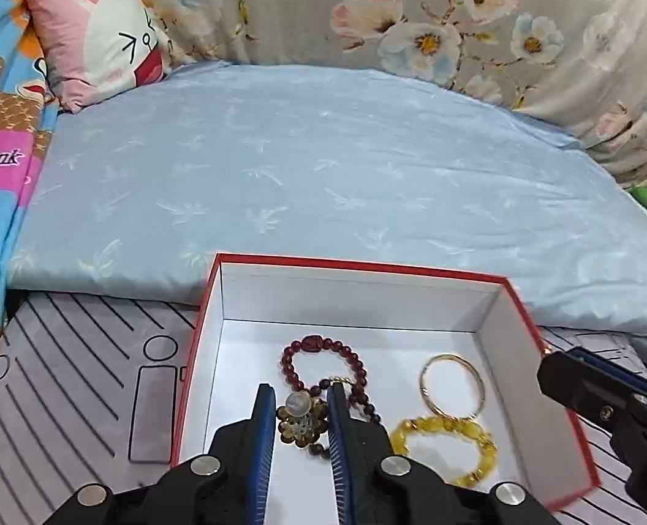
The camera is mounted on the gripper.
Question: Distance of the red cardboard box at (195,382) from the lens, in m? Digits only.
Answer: 0.186

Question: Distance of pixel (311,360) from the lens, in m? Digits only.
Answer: 0.268

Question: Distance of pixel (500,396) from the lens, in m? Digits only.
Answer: 0.263

